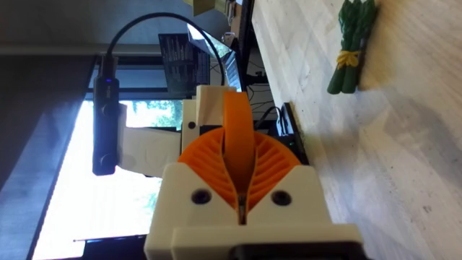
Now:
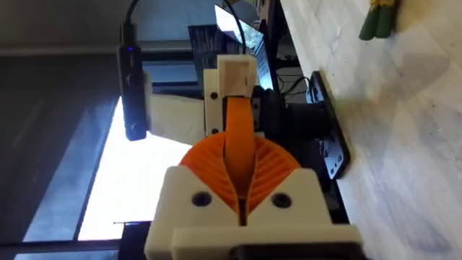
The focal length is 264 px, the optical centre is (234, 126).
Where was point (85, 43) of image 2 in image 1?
[44, 44]
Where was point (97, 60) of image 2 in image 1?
[57, 62]
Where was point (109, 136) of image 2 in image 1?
[70, 144]
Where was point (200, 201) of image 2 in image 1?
on the gripper
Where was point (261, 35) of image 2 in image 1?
[233, 52]
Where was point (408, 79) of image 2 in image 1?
[370, 135]
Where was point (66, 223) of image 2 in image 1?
[18, 242]
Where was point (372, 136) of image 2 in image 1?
[338, 178]
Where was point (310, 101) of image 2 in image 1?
[281, 131]
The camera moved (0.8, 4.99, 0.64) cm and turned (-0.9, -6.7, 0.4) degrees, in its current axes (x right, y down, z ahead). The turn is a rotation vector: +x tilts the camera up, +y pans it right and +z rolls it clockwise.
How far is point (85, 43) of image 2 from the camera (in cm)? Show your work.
Same point in image 1: (44, 44)
Lens distortion: small
Corrected for the turn = (44, 44) rotated by (0.9, 6.7, -0.4) degrees = (86, 47)
Parallax in y = 47 - 43 = 4 px, too small to triangulate
Depth ≈ 416.6 cm
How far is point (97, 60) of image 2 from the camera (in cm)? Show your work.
Same point in image 1: (57, 62)
Lens distortion: small
Corrected for the turn = (57, 62) rotated by (0.9, 6.7, -0.4) degrees = (98, 63)
Parallax in y = 63 - 60 = 3 px, too small to triangulate
Depth ≈ 420.9 cm
